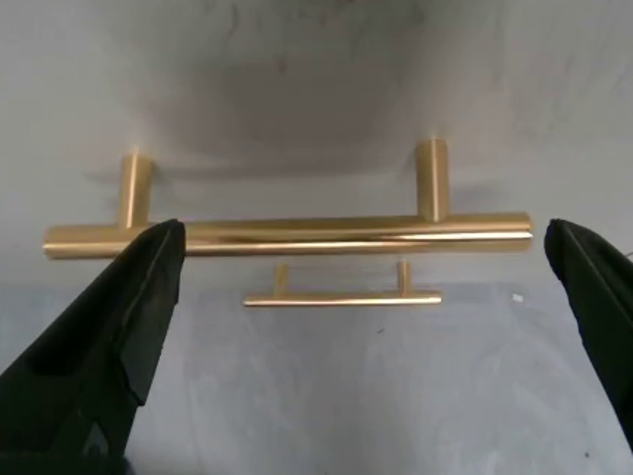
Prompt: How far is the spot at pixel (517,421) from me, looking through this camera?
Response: Roughly 49.1 cm.

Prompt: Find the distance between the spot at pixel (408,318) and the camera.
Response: Roughly 53.6 cm.

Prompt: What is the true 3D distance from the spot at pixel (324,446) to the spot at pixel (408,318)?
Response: Roughly 16.8 cm.

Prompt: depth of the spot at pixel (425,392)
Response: Roughly 51.5 cm.

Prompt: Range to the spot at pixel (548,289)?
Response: Roughly 51.5 cm.

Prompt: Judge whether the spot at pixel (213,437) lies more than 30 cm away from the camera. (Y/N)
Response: Y.

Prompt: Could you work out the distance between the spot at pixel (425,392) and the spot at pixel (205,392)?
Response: Roughly 25.3 cm.

